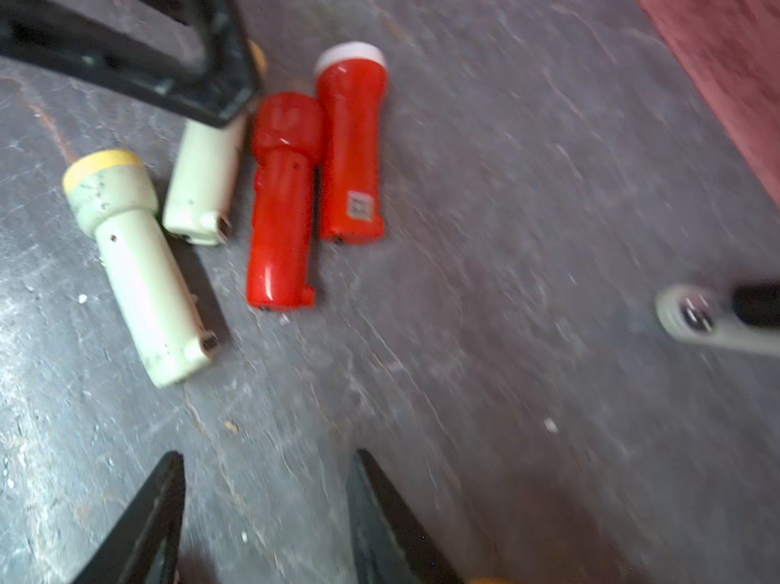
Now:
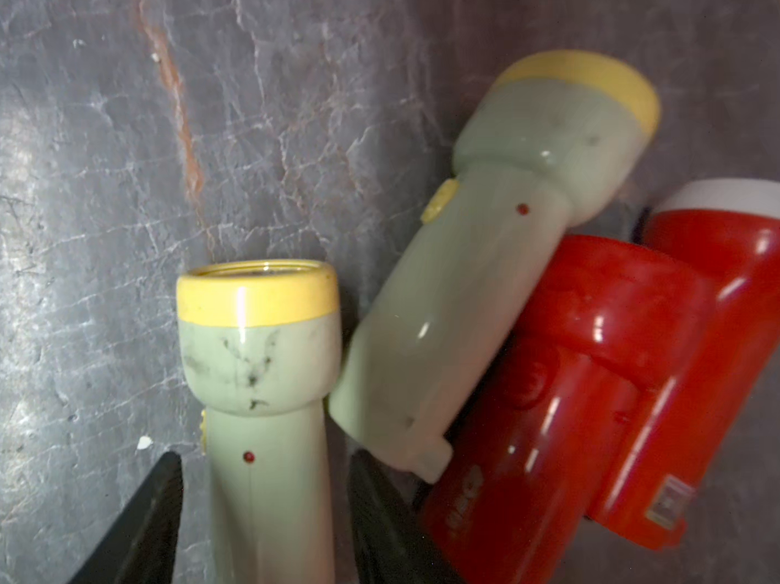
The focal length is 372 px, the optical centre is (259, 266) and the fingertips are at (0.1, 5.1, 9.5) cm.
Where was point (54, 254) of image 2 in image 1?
[8, 219]
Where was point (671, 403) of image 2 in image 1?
[336, 158]
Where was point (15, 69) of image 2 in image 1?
out of view
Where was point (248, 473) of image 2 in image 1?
[116, 246]
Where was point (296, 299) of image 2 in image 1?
[108, 158]
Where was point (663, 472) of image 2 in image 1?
[346, 191]
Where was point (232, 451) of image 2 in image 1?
[105, 239]
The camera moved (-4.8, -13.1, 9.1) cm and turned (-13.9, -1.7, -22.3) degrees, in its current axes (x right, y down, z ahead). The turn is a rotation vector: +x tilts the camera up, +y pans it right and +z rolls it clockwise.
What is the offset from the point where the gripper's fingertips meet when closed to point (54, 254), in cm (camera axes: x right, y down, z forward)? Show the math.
In image 1: (8, 219)
Lens distortion: small
Corrected for the turn = (8, 219) rotated by (13.9, 1.7, 22.3) degrees = (58, 27)
Disparity in y = 27 - 254 = -227 px
Pixels from centre = 27 - 266 = -239 px
Depth = (focal length · move down - pixels from centre · move ahead) / disparity = (372 · (-13.1) - (-239) · 9.1) / (-227) = (-4873.2 - (-2174.9)) / (-227) = -2698.3 / (-227) = 11.9 cm
Right of the camera = (x - centre x) · depth / focal length = (54 - 259) · 11.9 / 372 = -6.6 cm
Down from the camera = (y - centre y) · depth / focal length = (254 - 266) · 11.9 / 372 = -0.4 cm
From the fingertips = (right, down, depth) - fingertips = (-6.6, -0.4, 11.9) - (0.1, 5.1, 9.5) = (-6.7, -5.5, 2.4) cm
If I closed now, would that point be between the fingertips? no
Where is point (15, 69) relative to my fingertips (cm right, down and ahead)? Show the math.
In image 1: out of view, so can't triangulate
Estimated depth ≈ 11.8 cm
Right of the camera ≈ -7.8 cm
Down from the camera ≈ -5.8 cm
From the fingertips = (right, down, depth) - fingertips = (-7.8, -5.8, 11.8) - (0.1, 5.1, 9.5) = (-7.9, -10.9, 2.3) cm
If I closed now, would that point be between the fingertips? no
